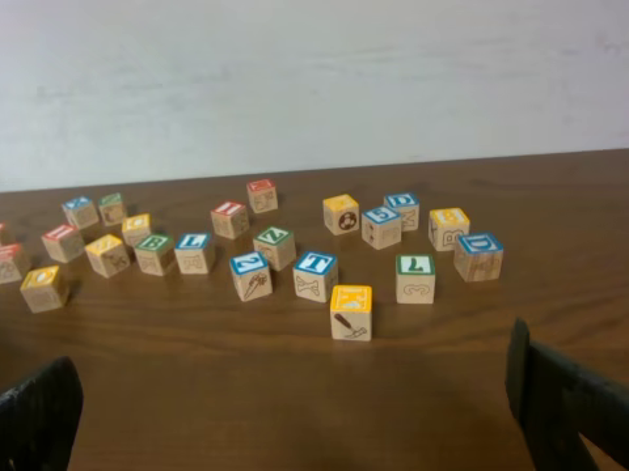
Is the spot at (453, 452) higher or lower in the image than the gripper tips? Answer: In the image, the spot at (453, 452) appears lower than the gripper tips.
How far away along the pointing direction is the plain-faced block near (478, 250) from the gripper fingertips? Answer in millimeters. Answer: About 246 millimeters along the axis.
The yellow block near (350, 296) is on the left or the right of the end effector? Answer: That's right.
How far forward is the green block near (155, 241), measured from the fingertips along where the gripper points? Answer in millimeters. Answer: 314 millimeters along the approach axis.
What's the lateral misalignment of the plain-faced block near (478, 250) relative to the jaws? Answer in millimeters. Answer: From here, 161 millimeters to the right.
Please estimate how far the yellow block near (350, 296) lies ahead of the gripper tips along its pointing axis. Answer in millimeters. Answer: About 203 millimeters, forward only.
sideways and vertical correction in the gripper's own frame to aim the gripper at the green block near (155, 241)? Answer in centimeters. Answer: Aligning the claw with the green block near (155, 241) in the gripper's own frame takes 13.2 centimeters to the left and 11.4 centimeters down.
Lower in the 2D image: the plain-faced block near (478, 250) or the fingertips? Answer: The fingertips are lower in the 2D image.
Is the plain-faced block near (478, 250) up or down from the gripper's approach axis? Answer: Shift down.
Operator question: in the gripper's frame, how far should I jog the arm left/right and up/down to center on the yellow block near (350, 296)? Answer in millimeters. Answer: It's 49 millimeters to the right and 107 millimeters down in the gripper's frame.
